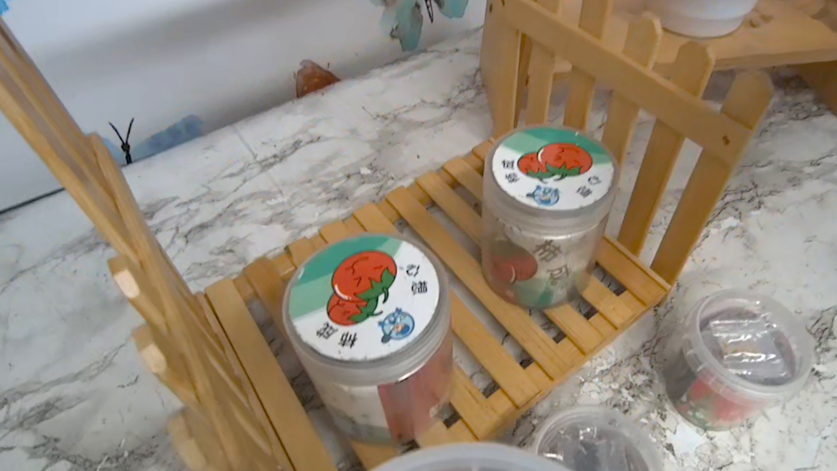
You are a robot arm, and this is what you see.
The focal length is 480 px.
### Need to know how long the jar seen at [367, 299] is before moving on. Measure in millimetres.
I'd say 109 millimetres.

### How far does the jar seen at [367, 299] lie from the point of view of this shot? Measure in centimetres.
It's 24 centimetres away.

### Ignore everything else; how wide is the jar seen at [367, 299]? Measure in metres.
About 0.08 metres.

